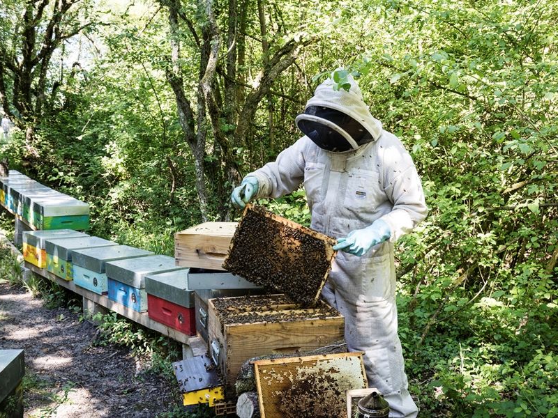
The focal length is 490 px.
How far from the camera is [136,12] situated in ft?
42.8

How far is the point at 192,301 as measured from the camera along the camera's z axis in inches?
145

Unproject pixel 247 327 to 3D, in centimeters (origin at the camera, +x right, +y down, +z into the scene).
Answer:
(-15, 57, 237)

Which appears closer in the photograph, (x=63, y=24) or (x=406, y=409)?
(x=406, y=409)

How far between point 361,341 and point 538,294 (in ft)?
7.36

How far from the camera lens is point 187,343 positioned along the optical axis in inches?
148

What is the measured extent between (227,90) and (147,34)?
1.42 m

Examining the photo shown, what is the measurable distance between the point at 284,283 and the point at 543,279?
9.05ft

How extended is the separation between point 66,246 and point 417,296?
3.74 meters

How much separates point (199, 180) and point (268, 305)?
15.4 feet

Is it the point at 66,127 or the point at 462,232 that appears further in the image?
the point at 66,127

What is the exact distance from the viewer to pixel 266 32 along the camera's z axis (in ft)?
26.4

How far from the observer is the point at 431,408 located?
3.62 meters

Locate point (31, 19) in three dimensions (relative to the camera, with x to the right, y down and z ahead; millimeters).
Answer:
(-5381, -4126, 10765)

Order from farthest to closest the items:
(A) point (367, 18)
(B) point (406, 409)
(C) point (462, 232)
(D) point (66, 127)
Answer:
(D) point (66, 127), (A) point (367, 18), (C) point (462, 232), (B) point (406, 409)

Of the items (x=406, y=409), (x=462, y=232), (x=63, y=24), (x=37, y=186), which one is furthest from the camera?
(x=63, y=24)

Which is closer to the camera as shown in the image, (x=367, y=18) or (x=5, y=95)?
(x=367, y=18)

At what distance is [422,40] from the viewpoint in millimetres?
5613

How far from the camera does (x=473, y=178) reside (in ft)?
15.5

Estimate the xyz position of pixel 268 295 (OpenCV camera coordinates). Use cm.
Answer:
(-6, 50, 286)

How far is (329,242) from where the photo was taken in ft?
8.33

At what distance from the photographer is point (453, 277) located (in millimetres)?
4951

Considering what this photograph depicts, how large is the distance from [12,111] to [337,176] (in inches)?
449
